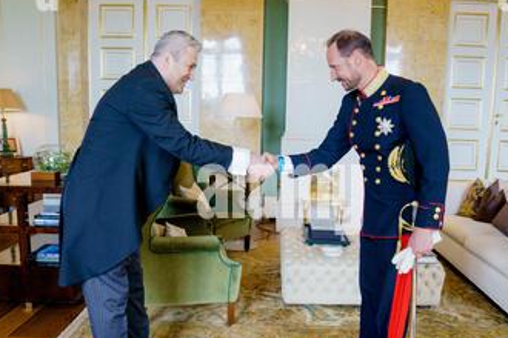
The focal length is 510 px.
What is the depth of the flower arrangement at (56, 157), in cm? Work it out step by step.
Edges: (33, 157), (72, 157)
True span ≈ 27.4 cm
Span in pixels = 72 - 33 = 39 px
Depth = focal length · true span / span in pixels = 510 · 27.4 / 39 = 358.3 cm
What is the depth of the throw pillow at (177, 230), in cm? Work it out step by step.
Edges: (164, 228), (187, 236)
True span ≈ 16.0 cm
Span in pixels = √((187 - 164)² + (236 - 228)²) = 24 px
Depth = focal length · true span / span in pixels = 510 · 16.0 / 24 = 340.0 cm
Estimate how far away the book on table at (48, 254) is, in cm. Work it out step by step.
Edges: (33, 254), (59, 254)
True span ≈ 17.8 cm
Span in pixels = 59 - 33 = 26 px
Depth = focal length · true span / span in pixels = 510 · 17.8 / 26 = 349.2 cm
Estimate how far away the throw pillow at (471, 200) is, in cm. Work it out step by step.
Edges: (480, 178), (464, 216)
True span ≈ 40.9 cm
Span in pixels = √((480 - 464)² + (216 - 178)²) = 41 px
Depth = focal length · true span / span in pixels = 510 · 40.9 / 41 = 508.8 cm
